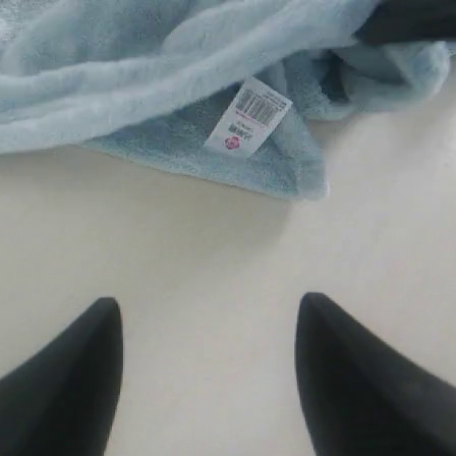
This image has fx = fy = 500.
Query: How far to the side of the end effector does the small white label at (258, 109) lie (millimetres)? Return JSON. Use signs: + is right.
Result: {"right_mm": 23}
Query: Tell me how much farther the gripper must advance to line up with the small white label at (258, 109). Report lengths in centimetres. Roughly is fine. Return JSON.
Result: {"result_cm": 16}
